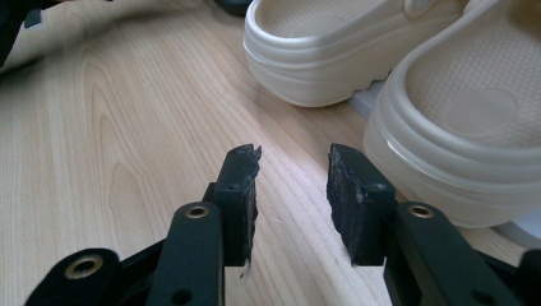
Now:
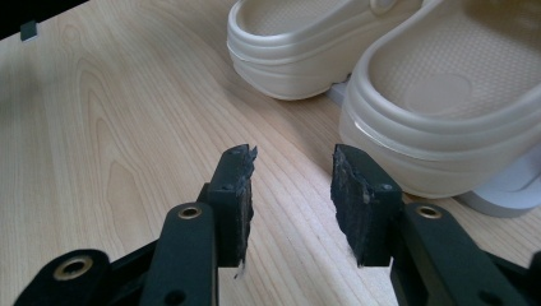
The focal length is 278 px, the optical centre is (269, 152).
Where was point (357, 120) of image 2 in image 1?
[390, 139]
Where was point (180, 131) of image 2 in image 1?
[188, 134]
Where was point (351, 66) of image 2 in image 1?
[380, 75]
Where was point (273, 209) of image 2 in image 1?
[287, 226]
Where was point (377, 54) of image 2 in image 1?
[413, 64]
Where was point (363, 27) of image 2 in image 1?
[393, 31]
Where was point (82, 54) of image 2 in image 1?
[87, 45]
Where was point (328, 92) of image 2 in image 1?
[350, 100]
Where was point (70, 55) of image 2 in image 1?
[75, 46]
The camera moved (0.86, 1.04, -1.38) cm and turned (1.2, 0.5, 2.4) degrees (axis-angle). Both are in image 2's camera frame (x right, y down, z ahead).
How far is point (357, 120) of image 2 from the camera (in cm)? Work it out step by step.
Match in image 1: (390, 139)
Lens distortion: small
Without the rotation = (390, 139) rotated by (-1.2, -0.5, -2.4) degrees = (386, 140)
Disparity in x = 386 - 357 = 29 px
Pixels from centre = 386 - 269 = 117 px
Depth = (focal length * move right - pixels from centre * move ahead) / disparity = (278 * 0.86 - 117 * (-1.38)) / 29 = (239.08 - (-161.46)) / 29 = 400.54 / 29 = 13.8 cm
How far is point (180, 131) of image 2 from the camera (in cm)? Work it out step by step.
Match in image 1: (188, 134)
Lens distortion: small
Without the rotation = (188, 134) rotated by (-1.2, -0.5, -2.4) degrees = (185, 143)
Disparity in y = 143 - 131 = 12 px
Pixels from centre = 143 - 152 = -9 px
Depth = (focal length * move down - pixels from centre * move ahead) / disparity = (278 * 1.04 - (-9) * (-1.38)) / 12 = (289.12 - 12.42) / 12 = 276.7 / 12 = 23.1 cm
